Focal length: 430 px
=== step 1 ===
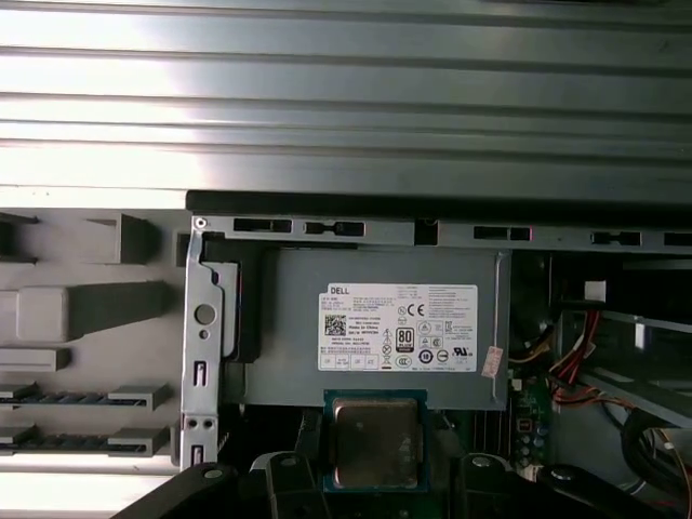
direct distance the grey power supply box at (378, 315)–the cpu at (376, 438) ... 6.9 cm
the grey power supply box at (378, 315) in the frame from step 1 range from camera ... 20.9 cm
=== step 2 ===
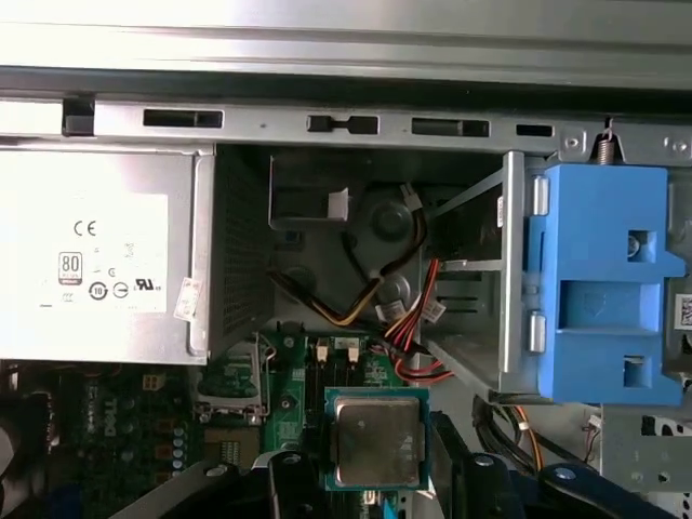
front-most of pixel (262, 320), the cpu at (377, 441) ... the cpu at (377, 441)
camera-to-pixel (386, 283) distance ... 31.0 cm
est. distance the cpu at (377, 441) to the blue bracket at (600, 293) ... 9.5 cm
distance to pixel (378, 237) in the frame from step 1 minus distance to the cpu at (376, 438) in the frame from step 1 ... 4.8 cm
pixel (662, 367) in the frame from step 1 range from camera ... 34.7 cm
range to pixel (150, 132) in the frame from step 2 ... 14.6 cm
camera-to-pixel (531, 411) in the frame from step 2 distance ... 31.2 cm
